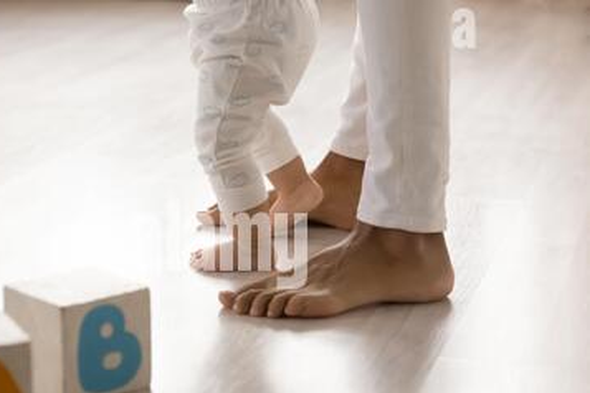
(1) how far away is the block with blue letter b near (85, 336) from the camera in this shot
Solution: The depth is 1.83 m.
